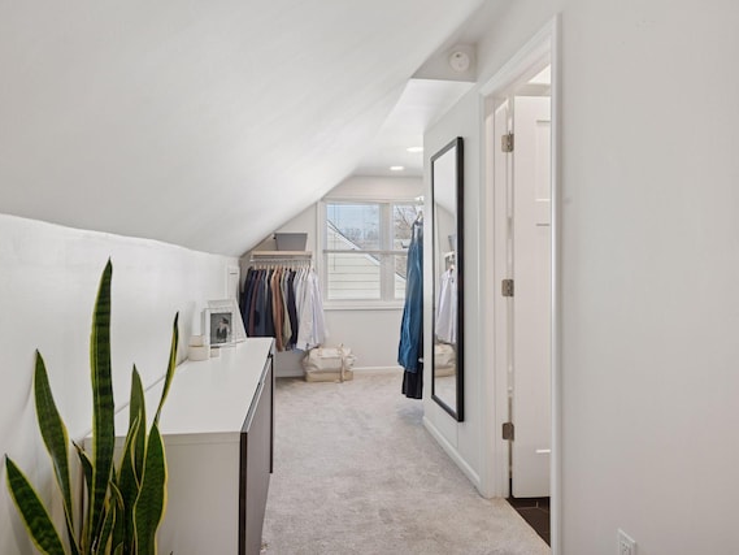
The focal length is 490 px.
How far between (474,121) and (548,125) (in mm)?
390

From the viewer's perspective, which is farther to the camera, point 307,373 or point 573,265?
point 307,373

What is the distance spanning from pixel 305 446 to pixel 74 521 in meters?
2.30

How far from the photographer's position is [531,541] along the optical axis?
7.13 ft

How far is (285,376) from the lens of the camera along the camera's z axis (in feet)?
18.5

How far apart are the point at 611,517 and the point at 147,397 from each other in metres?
1.63

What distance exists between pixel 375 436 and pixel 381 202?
3160 millimetres

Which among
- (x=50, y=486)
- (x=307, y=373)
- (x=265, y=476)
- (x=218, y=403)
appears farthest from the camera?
(x=307, y=373)

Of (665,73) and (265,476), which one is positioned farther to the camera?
(265,476)

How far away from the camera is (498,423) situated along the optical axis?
2628mm

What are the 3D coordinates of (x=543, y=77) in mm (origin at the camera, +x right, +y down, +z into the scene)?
(925, -1064, 2640)

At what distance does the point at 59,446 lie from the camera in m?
1.05

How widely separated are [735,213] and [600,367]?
2.22 feet

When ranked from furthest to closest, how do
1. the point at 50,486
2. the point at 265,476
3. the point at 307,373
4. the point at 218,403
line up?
the point at 307,373, the point at 265,476, the point at 218,403, the point at 50,486

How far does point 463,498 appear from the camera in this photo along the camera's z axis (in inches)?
102

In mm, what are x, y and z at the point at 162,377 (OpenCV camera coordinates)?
(-912, 441, 2175)

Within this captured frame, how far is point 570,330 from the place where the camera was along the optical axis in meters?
1.79

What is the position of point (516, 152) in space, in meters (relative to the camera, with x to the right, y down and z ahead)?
(0.78, -0.66, 2.62)

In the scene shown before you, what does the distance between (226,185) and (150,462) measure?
1.28 m

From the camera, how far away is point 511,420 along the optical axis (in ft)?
8.67

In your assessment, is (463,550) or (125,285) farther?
(463,550)

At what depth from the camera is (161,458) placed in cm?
108

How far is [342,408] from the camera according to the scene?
14.2 ft
